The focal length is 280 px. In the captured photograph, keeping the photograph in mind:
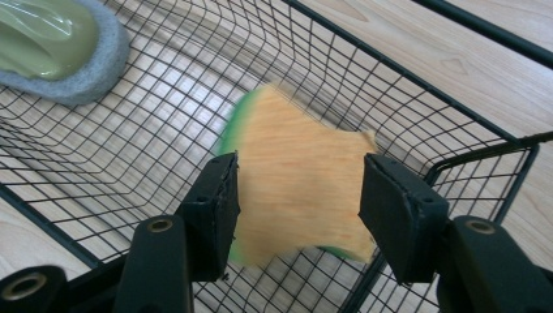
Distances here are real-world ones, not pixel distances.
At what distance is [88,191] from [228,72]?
0.423 feet

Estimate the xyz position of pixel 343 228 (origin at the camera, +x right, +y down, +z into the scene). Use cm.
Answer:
(4.0, 4.3, 16.6)

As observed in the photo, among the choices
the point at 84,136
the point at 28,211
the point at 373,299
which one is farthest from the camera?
the point at 84,136

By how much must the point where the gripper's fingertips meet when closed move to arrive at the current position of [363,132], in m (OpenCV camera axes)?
(0.049, -0.022, 0.076)

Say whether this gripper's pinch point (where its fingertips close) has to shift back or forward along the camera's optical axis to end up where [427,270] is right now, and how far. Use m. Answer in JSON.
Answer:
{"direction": "back", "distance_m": 0.040}

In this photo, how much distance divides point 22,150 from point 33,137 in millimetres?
11

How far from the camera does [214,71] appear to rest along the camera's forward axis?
8.30 inches

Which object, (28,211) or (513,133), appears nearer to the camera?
(28,211)

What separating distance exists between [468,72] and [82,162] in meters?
0.29

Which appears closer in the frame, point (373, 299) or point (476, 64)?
point (373, 299)

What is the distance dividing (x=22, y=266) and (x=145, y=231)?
19.3 cm

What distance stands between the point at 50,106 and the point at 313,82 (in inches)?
7.67

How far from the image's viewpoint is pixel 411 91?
206 millimetres

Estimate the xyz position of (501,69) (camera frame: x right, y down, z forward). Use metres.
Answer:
(0.167, -0.064, 0.208)

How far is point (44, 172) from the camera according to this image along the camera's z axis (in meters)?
0.20

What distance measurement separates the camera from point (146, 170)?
197 millimetres

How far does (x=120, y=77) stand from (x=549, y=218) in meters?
0.32

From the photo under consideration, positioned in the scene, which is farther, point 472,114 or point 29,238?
point 29,238

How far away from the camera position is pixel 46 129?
20.4cm

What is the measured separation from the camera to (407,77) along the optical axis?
0.13 meters

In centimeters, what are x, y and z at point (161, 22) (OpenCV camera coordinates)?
(-9.0, -10.4, 22.0)

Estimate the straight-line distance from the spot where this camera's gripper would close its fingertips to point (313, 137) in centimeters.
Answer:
7.2

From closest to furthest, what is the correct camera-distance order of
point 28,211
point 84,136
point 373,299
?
point 28,211
point 373,299
point 84,136

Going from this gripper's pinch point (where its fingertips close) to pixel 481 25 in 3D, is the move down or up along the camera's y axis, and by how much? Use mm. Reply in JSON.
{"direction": "up", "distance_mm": 45}

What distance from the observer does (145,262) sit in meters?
0.06

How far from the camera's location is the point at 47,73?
7.27 inches

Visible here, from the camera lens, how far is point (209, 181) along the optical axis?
8.2cm
